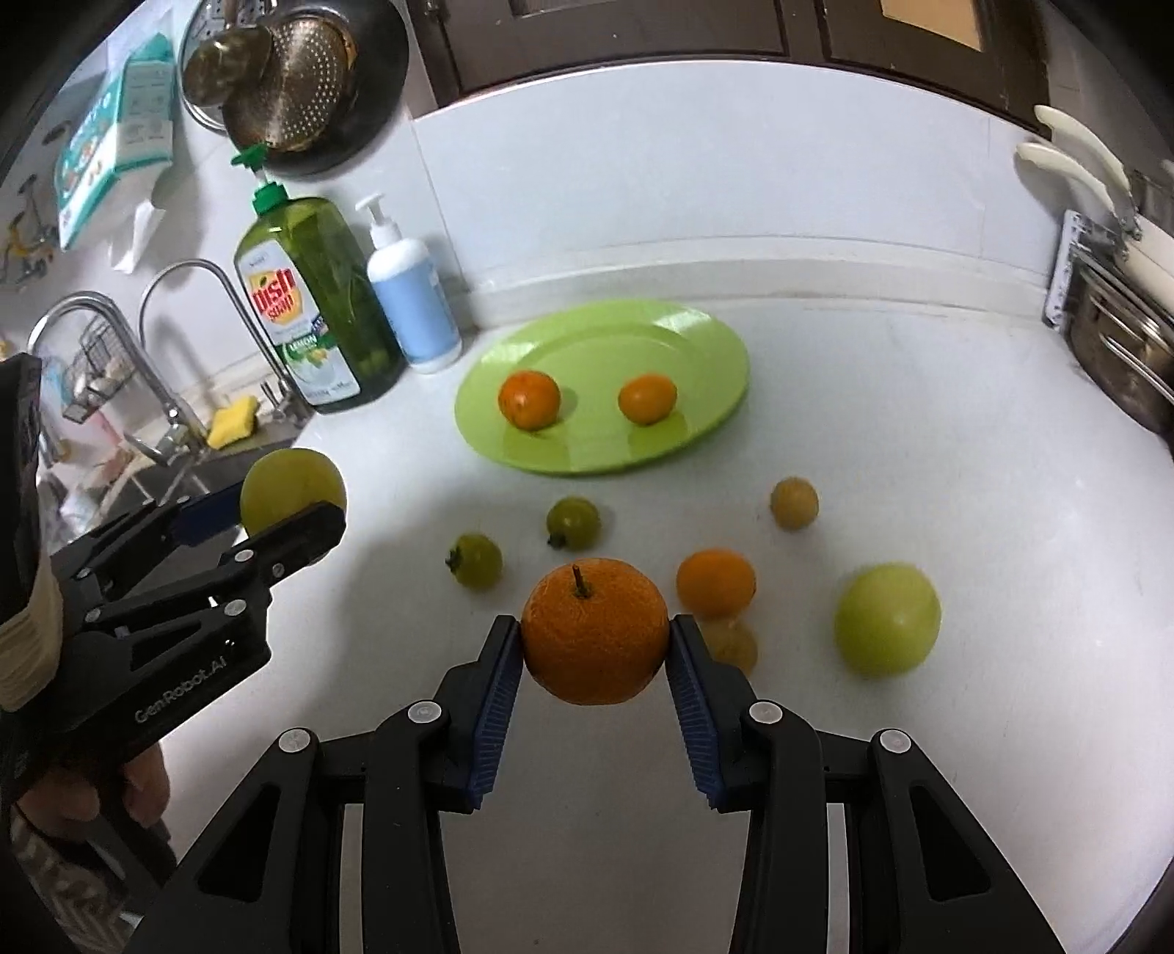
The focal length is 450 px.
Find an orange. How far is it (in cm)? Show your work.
Location: (593, 617)
Edge pixels: (521, 631), (668, 631)
Span in the image = 668 − 521 = 147 px
True span ≈ 3.7 cm
Distance = focal length × true span ÷ span in the image = 450 × 3.7 ÷ 147 = 11.3 cm
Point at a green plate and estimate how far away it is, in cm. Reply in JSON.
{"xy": [593, 349], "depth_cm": 37.0}
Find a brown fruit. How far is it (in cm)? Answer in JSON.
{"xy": [792, 498], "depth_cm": 21.2}
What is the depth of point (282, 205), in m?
0.265
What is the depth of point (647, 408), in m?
0.274
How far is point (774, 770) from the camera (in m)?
0.060
